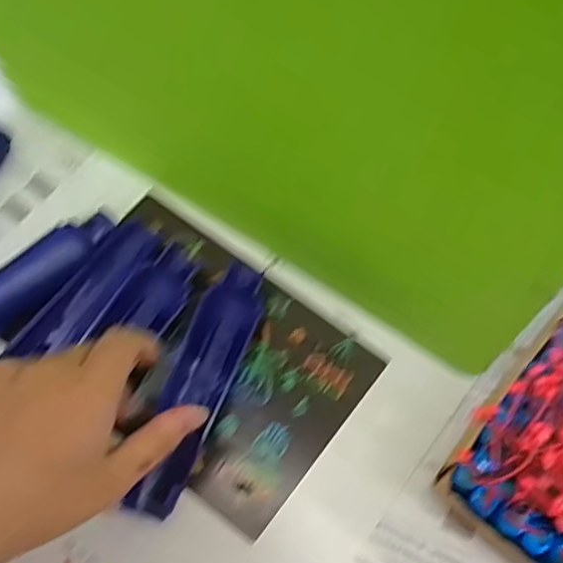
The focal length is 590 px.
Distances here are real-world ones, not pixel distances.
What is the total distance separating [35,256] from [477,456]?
0.305m

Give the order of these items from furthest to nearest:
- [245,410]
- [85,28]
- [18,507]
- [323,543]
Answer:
[85,28] → [245,410] → [323,543] → [18,507]

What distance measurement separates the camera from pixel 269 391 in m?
0.382

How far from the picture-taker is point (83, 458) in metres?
0.271

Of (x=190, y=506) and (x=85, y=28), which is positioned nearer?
(x=190, y=506)

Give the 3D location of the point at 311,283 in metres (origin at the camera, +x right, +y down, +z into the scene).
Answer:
(0.021, 0.002, 0.408)

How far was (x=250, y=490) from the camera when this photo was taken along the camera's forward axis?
35.6 cm

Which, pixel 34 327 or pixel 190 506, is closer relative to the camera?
pixel 190 506

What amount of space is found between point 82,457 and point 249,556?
0.129 metres

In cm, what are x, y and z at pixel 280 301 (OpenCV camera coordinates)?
(0.0, 1.5, 40.7)

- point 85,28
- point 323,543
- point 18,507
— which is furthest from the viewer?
point 85,28

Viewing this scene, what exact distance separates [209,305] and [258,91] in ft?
0.841

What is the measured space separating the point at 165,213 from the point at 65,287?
86mm

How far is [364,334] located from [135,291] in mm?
154

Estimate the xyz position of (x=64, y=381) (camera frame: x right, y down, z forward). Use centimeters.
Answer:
(-9.9, 4.6, 27.6)

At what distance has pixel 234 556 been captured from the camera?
33.8 centimetres

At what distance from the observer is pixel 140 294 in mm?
397

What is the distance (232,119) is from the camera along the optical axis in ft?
1.851

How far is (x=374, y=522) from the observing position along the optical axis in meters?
0.344

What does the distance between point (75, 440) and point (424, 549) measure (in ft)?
0.697

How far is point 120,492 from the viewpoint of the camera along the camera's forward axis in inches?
11.12

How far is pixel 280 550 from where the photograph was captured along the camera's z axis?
0.340 meters

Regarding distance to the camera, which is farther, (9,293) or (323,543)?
(9,293)
